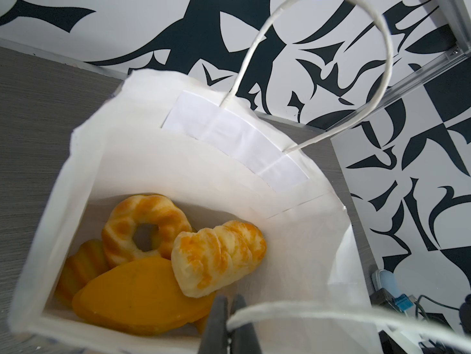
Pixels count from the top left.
1. How much does the wrist need to advance for the fingertips to be even with the smooth orange loaf in inches?
2.8in
2. Gripper pointing at the pale striped roll with under 2in of offset from its axis?
no
3. How far is the smooth orange loaf laterally from where the fingertips are in inches?
3.1in to the left
4. How far to go forward till I'm level with the pale striped roll in inches?
3.8in
